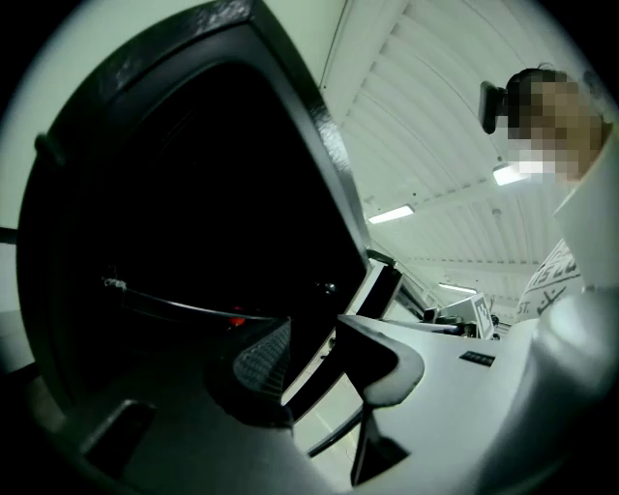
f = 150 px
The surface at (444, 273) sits 3.07 m from the camera.
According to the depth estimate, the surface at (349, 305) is 0.26 m from the camera.
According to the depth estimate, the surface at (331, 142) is 0.09 m from the camera.
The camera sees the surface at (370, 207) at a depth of 3.11 m.
